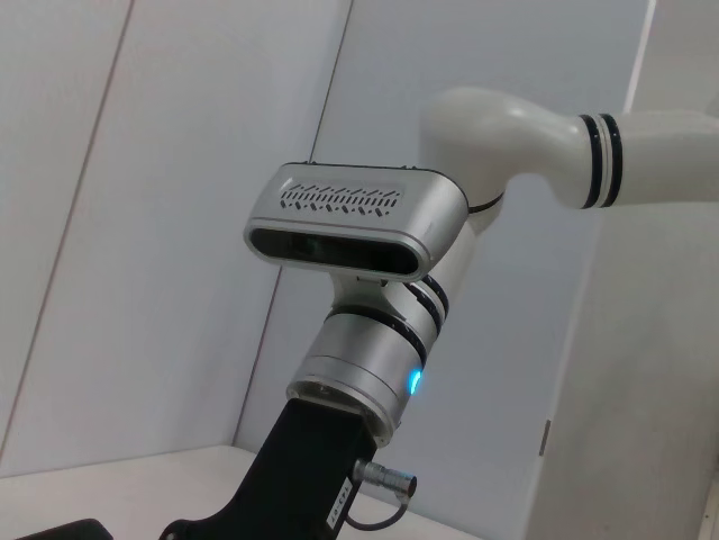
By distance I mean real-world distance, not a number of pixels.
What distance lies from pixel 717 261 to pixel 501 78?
0.854 meters

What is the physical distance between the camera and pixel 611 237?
4.858ft

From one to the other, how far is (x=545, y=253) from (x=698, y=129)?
34.6 centimetres

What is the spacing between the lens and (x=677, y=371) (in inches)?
55.84

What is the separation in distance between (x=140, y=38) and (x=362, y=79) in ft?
1.169

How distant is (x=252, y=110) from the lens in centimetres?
79.6

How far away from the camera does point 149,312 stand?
2.339 feet

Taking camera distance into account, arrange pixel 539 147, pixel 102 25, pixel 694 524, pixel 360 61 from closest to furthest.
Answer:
1. pixel 539 147
2. pixel 102 25
3. pixel 360 61
4. pixel 694 524

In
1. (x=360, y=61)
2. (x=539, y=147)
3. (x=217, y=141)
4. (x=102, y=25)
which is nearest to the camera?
(x=539, y=147)

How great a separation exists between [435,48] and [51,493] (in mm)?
664

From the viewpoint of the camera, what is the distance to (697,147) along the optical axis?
0.458 metres

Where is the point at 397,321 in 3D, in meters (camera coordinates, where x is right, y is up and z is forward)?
(0.026, -0.027, 0.387)

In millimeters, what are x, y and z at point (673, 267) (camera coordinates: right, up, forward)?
(683, 12, 1468)

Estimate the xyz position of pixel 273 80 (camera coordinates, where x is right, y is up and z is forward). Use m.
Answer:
(-0.094, 0.230, 0.819)

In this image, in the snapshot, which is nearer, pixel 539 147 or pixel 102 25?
pixel 539 147

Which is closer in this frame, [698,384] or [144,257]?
[144,257]

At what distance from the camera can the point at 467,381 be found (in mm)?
817

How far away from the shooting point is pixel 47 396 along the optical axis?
24.08 inches

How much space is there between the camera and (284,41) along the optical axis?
823 millimetres

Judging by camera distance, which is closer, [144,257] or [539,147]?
[539,147]

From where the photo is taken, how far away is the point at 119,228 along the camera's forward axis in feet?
2.130

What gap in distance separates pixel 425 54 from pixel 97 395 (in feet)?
1.860

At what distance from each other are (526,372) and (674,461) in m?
0.795
